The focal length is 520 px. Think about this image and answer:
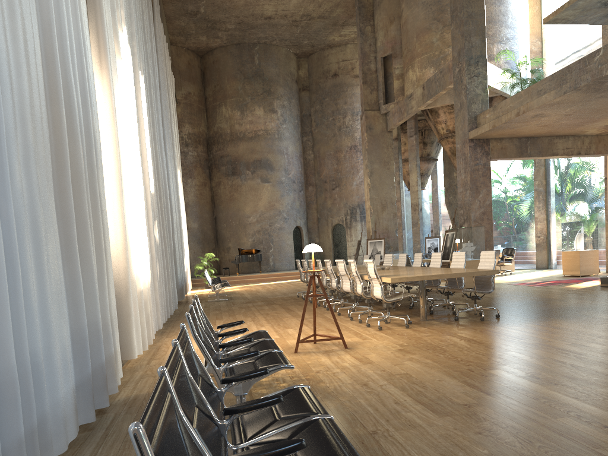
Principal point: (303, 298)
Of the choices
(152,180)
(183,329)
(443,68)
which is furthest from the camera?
(443,68)

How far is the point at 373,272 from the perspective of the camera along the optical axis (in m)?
7.61

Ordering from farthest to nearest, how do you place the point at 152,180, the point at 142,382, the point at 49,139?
1. the point at 152,180
2. the point at 142,382
3. the point at 49,139

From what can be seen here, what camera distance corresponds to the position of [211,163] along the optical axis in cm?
2721

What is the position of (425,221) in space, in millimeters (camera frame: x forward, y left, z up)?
(43560, -10136, 6461)

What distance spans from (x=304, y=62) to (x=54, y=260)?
90.8ft

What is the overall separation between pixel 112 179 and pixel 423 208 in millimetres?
40160

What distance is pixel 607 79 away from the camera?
30.0 feet

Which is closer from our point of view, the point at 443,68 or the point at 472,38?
the point at 472,38

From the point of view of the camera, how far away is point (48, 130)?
3.38 meters

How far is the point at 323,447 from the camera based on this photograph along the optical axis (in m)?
2.06

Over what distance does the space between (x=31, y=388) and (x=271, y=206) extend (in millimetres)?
24229

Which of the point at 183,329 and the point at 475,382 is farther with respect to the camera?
the point at 475,382

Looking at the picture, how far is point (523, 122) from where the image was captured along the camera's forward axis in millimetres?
12124

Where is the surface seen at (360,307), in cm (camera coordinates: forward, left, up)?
(937, -102, -16)

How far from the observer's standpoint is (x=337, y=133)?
88.6 ft

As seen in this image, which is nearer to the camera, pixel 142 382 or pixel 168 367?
pixel 168 367

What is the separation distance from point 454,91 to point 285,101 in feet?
45.8

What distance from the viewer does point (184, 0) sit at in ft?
68.5

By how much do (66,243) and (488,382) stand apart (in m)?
3.45

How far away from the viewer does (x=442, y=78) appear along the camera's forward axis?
15.4 m

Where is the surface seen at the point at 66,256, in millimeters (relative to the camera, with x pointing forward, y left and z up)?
(3572, 1624, 290)

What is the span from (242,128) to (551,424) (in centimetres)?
2477
